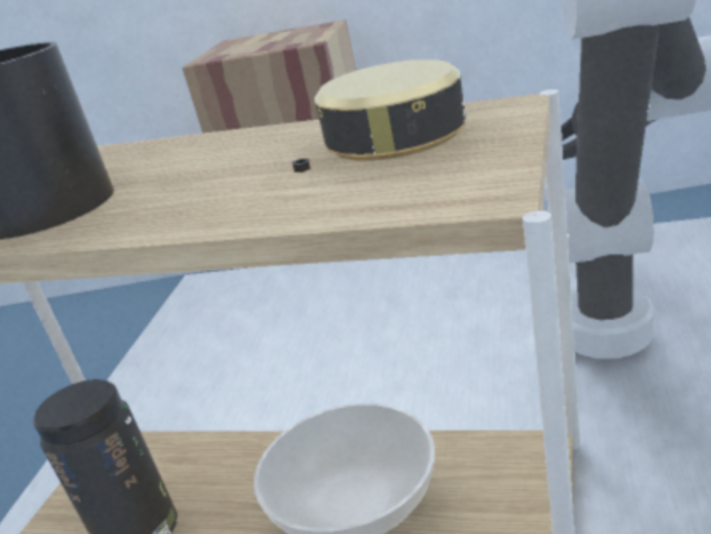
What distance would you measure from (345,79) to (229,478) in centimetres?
35.7

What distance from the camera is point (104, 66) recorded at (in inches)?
102.18

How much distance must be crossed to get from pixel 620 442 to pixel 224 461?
0.340m

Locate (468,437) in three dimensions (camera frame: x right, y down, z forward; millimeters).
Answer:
(96, 143, 600)

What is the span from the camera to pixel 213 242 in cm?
34.9

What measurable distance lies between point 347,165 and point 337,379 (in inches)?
14.80

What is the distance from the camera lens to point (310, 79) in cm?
211.8

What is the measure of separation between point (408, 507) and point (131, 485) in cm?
20.2

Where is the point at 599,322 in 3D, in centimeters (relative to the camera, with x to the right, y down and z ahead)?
(23.3, 5.2, 67.6)

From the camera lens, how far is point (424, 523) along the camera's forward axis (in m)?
0.526

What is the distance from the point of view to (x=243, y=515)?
574mm

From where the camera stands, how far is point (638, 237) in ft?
2.059

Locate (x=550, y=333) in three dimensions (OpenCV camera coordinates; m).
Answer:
(0.087, 0.030, 0.320)

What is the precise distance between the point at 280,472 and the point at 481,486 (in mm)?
159

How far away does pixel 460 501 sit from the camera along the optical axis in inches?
21.19

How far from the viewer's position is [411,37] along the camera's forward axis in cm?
252.2

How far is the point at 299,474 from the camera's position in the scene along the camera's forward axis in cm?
58.1
